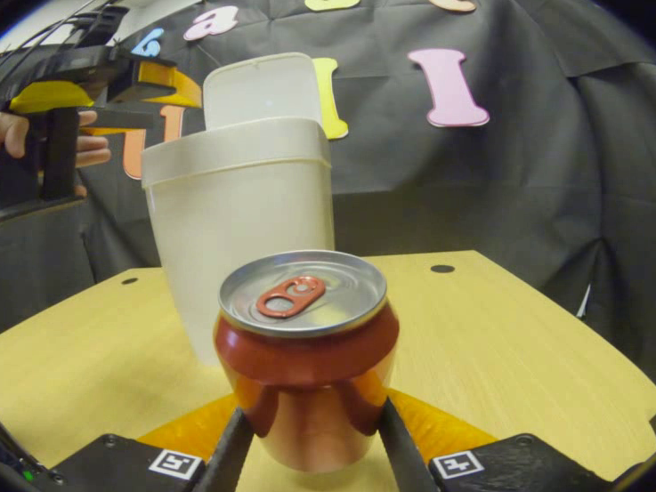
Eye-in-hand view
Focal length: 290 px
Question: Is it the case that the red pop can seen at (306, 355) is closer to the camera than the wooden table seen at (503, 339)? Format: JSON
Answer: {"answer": true}

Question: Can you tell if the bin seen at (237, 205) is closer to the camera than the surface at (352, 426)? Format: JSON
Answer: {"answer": false}

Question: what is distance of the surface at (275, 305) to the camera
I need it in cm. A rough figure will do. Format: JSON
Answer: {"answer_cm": 8}

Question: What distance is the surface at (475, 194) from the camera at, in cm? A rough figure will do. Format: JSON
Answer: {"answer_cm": 65}

